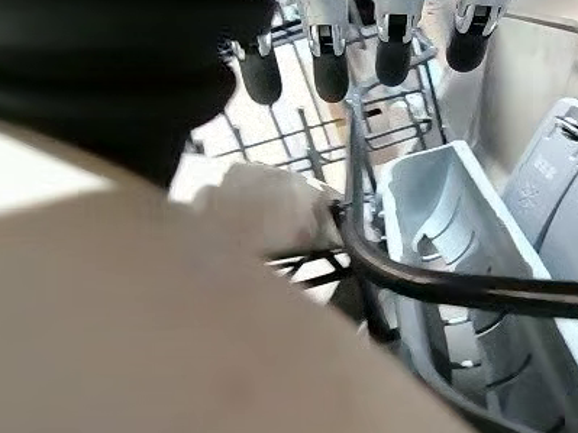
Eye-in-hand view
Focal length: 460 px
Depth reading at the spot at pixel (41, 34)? 0.071 meters
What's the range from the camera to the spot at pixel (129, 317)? 0.063 meters
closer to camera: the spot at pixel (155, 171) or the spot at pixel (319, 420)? The spot at pixel (319, 420)
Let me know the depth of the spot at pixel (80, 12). 0.069 meters
